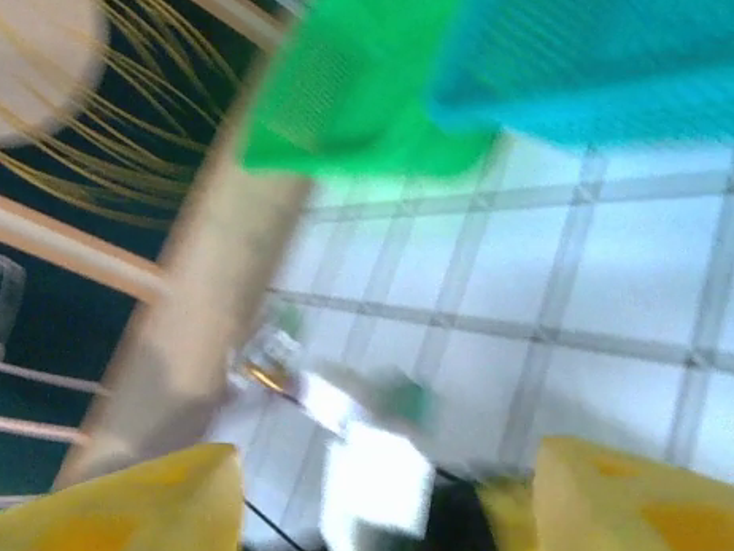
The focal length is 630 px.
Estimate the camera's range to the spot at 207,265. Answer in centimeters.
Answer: 77.3 cm.
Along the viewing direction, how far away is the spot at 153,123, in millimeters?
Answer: 730 mm.
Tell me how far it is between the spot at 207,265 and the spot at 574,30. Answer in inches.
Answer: 19.9 in.
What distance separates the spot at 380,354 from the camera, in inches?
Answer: 20.6 in.
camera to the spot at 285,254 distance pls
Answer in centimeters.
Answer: 75.1 cm.
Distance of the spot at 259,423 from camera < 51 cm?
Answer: No.
